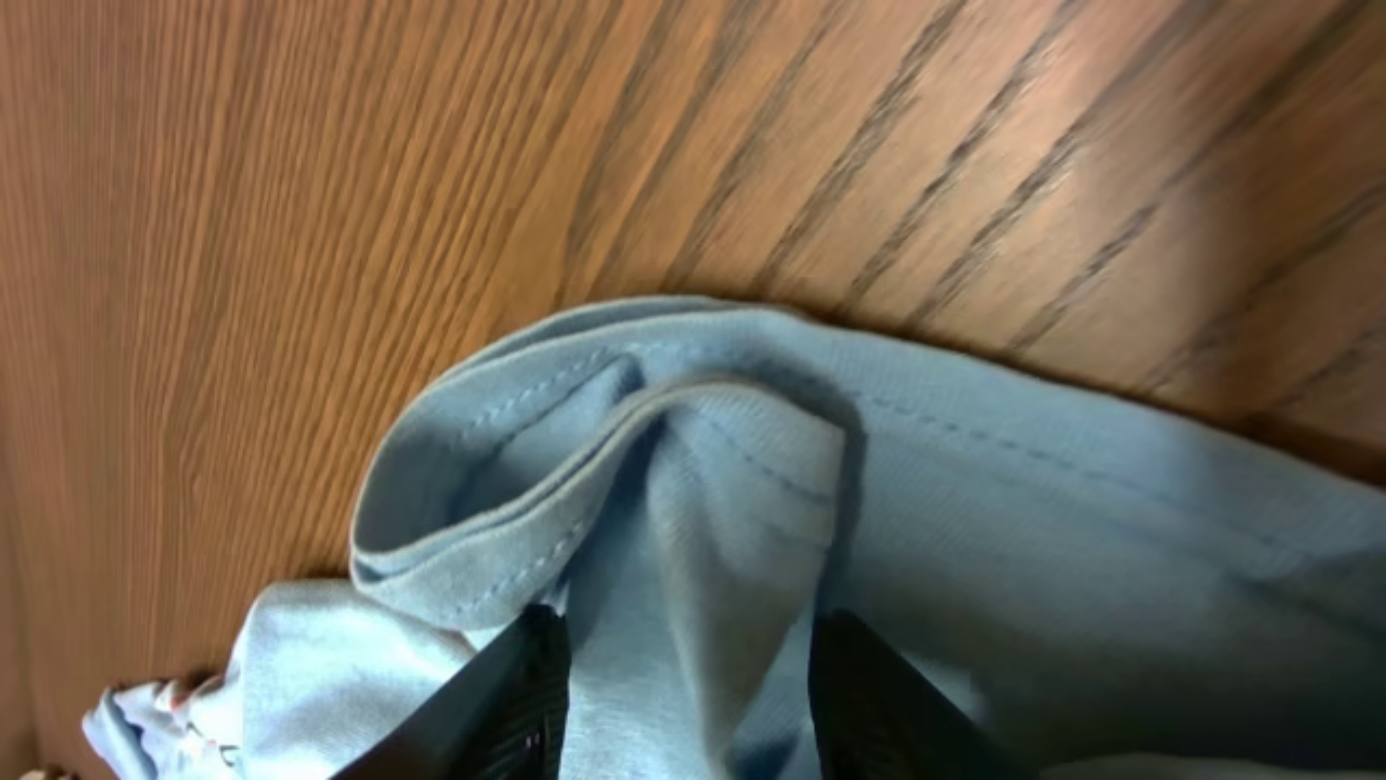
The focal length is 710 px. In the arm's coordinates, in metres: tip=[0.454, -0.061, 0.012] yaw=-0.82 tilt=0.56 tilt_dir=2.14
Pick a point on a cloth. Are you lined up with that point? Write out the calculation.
Cloth: pixel (733, 466)
Spot straight below the gripper: (701, 628)
Offset right in the picture ≈ 0.001 m
Offset up in the picture ≈ 0.023 m
Picture right, in the arm's axes = (cos(yaw), sin(yaw)) = (cos(-0.82), sin(-0.82)) = (0.682, -0.731)
Picture up, in the arm's axes = (-sin(yaw), cos(yaw)) = (0.731, 0.682)
Move = offset right × picture right + offset up × picture up = 0.001 × (0.682, -0.731) + 0.023 × (0.731, 0.682) = (0.017, 0.015) m
Goal = tip + move = (0.454, -0.061) + (0.017, 0.015) = (0.471, -0.046) m
Length of the move = √(0.017² + 0.015²) = 0.023 m
Lined up (within 0.02 m)? 0.023 ≥ 0.02, so no
